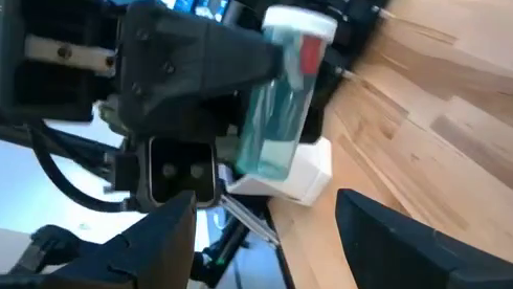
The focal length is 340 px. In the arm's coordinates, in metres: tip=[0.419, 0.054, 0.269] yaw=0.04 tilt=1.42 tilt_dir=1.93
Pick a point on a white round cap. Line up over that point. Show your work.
White round cap: pixel (312, 23)
Where the gripper would land: right of the picture
Offset right in the picture ~ 0.032 m, after correcting for the viewing angle (in raw pixels, the point is left of the landing spot)
Offset up in the picture ~ 0.087 m
Picture right, in the arm's axes = (cos(yaw), sin(yaw)) = (cos(0.04), sin(0.04)) = (0.999, 0.040)
Picture up, in the arm's axes = (-sin(yaw), cos(yaw)) = (-0.040, 0.999)
Move = offset right * picture right + offset up * picture up = 0.032 * (0.999, 0.040) + 0.087 * (-0.040, 0.999) = (0.028, 0.088) m
New position = tip + move = (0.419, 0.054) + (0.028, 0.088) = (0.447, 0.142) m
Distance to move = sqrt(0.028**2 + 0.088**2) = 0.092 m
Lined up before the move (within 0.02 m)? 0.092 >= 0.02, so no
